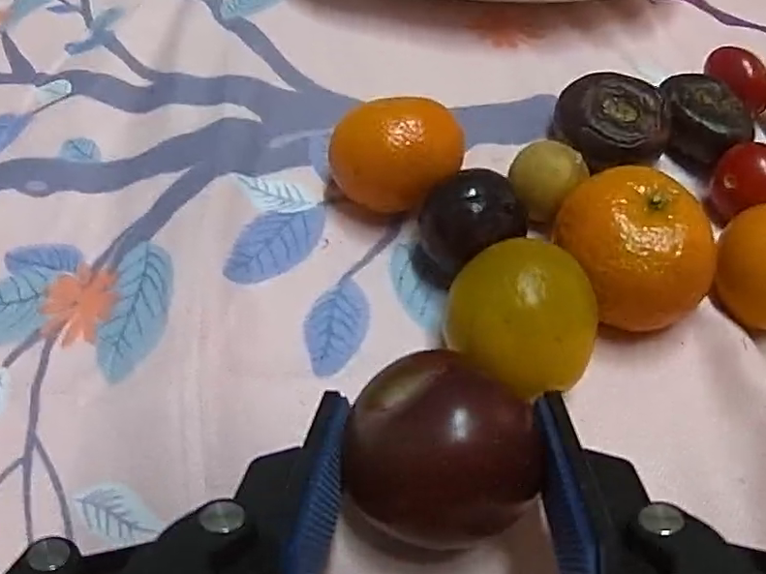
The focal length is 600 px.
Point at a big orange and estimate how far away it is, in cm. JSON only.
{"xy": [634, 227], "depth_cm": 14.2}
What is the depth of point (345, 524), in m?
0.12
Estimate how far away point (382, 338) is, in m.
0.15
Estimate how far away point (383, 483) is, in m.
0.10
